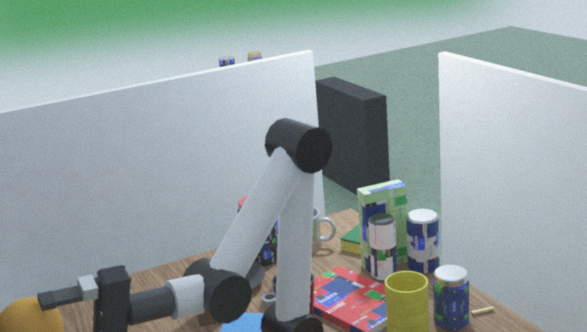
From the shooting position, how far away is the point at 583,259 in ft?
5.38

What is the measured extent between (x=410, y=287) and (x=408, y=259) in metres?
0.21

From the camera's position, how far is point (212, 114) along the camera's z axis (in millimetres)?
1854

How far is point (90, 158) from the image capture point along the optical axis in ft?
5.73

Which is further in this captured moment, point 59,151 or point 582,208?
point 59,151

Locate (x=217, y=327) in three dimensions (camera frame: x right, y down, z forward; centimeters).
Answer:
(-14.5, 30.9, 146.1)

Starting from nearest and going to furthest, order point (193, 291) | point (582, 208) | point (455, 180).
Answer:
1. point (193, 291)
2. point (582, 208)
3. point (455, 180)

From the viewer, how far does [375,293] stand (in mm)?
1495

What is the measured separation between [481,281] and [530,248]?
24.0 centimetres

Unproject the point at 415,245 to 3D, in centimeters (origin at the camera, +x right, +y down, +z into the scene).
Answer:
(24.9, 16.2, 156.1)

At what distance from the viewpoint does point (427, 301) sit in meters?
1.34

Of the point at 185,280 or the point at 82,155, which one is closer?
the point at 185,280

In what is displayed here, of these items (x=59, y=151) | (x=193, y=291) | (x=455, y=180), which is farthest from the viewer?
(x=455, y=180)

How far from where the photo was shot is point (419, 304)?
1.33m

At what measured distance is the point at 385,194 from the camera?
1.56m

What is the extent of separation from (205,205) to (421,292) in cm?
75.0

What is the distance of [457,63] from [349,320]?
0.76 meters

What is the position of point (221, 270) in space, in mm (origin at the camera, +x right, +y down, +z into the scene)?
(-103, 148, 1088)

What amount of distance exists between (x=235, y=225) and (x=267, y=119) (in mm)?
834

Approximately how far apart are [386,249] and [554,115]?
462mm

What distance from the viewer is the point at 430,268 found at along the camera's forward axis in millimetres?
1575

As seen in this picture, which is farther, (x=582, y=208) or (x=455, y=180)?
(x=455, y=180)

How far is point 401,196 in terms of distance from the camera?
157.7cm
